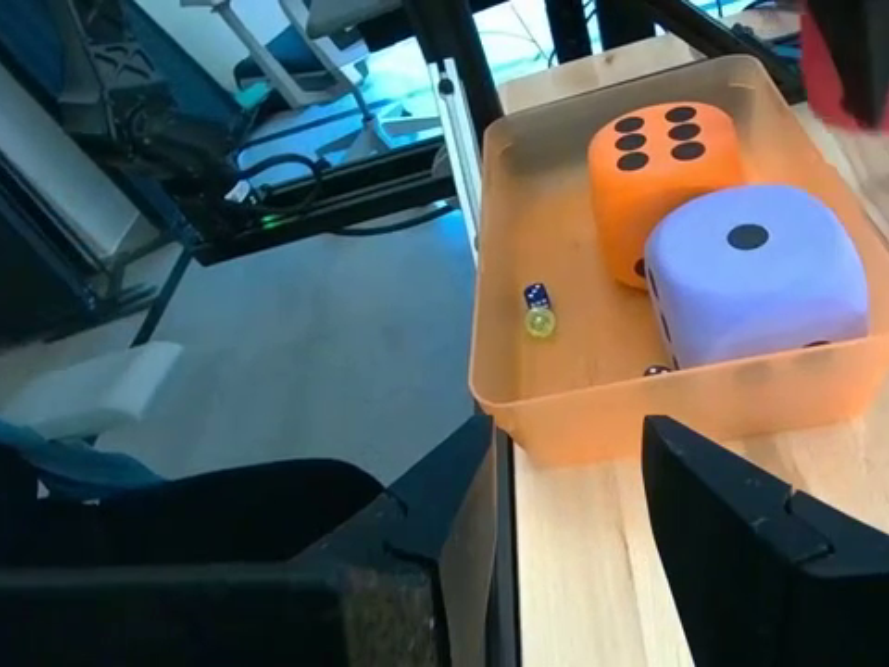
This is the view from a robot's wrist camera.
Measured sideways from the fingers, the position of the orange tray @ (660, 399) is 4.7 centimetres right.
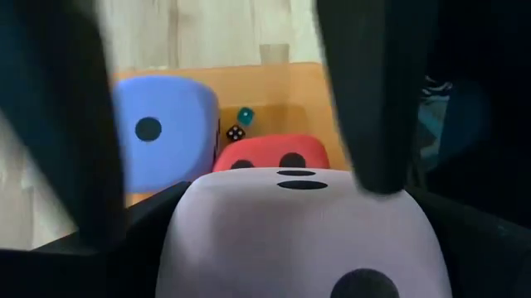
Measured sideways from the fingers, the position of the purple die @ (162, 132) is 8.4 centimetres left.
